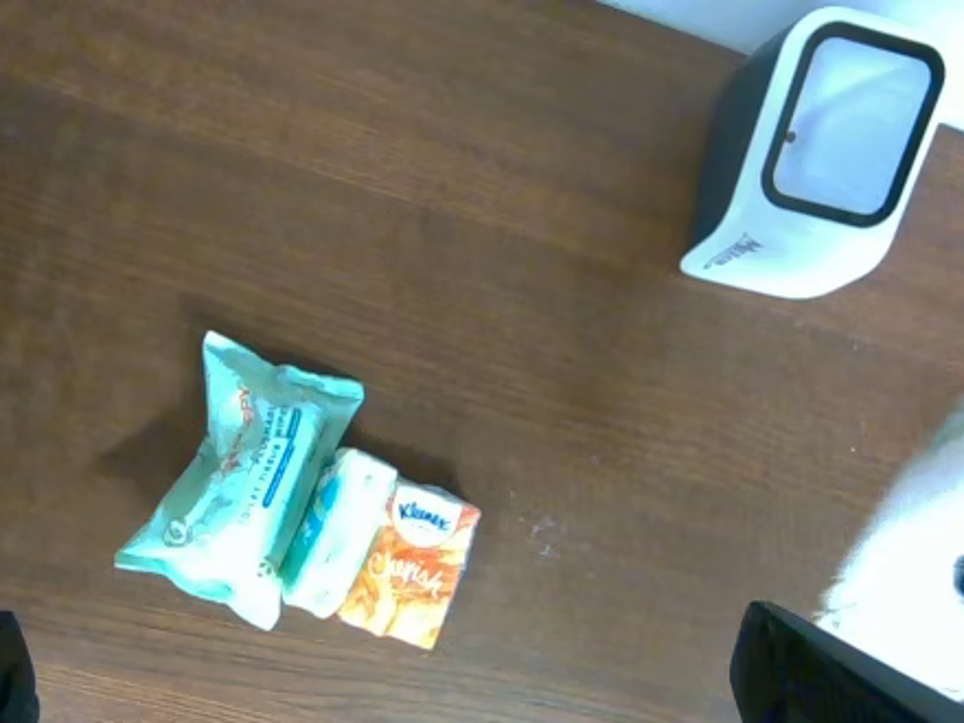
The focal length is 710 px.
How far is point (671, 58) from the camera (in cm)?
41.6
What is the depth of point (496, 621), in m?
0.381
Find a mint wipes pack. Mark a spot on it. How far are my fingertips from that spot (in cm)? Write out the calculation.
Where the fingertips would meet: pixel (381, 647), depth ≈ 9.5 cm
Mint wipes pack: pixel (213, 540), depth ≈ 31.9 cm
Ahead = object depth − fingertip depth = 31.9 − 9.5 = 22.4 cm
Right of the fingertips ≈ -7.8 cm
Down from the fingertips ≈ 3.1 cm
Distance = √(ahead² + right² + down²) = √(22.4² + (-7.8)² + 3.1²) = 23.9 cm
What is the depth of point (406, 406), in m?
0.381
